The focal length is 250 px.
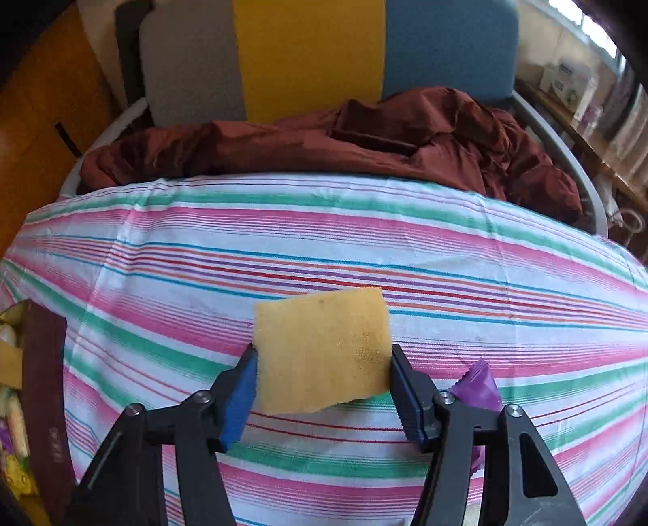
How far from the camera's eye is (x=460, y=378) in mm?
127

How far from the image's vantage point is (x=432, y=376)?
0.130 metres

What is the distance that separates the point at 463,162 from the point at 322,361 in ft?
1.003

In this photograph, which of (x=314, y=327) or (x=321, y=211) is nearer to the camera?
(x=314, y=327)

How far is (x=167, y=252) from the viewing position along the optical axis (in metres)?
0.173

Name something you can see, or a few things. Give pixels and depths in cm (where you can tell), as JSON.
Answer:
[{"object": "rust-red blanket", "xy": [365, 138], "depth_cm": 25.5}, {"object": "grey-yellow-blue chair", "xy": [308, 61]}, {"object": "yellow sponge", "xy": [324, 352], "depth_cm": 10.7}, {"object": "small purple packet", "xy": [476, 387], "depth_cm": 10.6}]

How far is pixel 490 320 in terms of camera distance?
0.462 ft

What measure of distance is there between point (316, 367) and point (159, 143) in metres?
0.383

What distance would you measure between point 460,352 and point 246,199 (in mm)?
194

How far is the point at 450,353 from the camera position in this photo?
0.134 meters

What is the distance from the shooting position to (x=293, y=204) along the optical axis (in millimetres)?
185

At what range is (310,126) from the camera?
28.8cm

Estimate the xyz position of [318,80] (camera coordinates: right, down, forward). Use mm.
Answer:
(-9, -513, 475)

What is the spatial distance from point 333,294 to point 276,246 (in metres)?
0.069

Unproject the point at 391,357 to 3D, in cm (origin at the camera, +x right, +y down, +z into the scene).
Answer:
(3.1, 3.3, 10.5)

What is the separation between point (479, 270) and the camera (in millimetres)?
156

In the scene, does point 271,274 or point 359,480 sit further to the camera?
point 271,274

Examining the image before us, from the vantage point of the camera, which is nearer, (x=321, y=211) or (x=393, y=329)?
(x=393, y=329)
